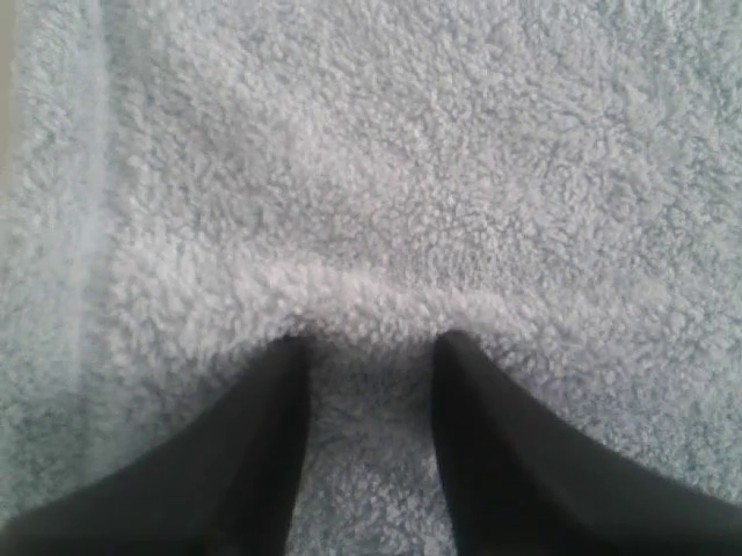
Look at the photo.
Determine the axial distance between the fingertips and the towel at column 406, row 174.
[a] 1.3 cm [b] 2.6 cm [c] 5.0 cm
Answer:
b
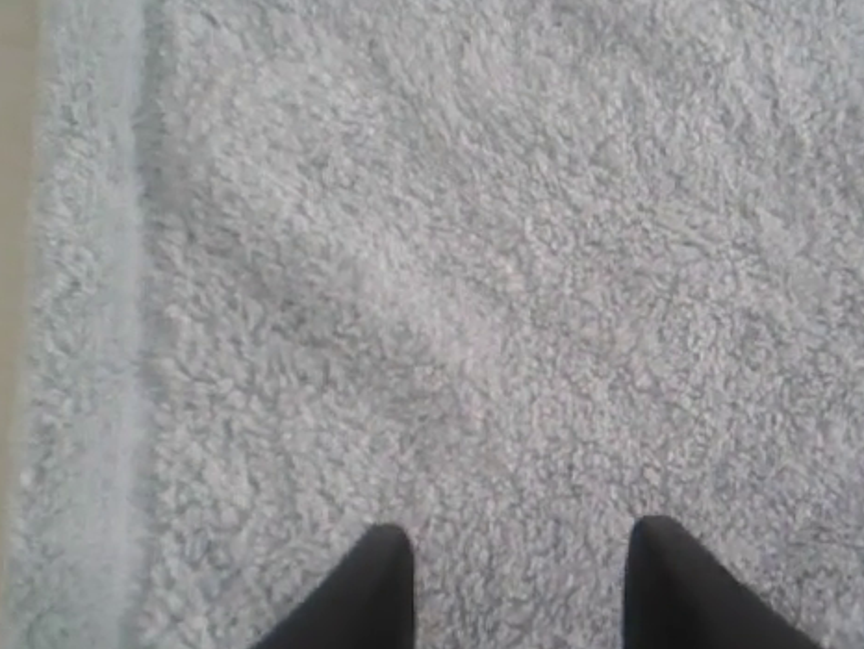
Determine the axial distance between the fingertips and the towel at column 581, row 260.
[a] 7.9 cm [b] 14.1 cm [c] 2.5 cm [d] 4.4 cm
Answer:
a
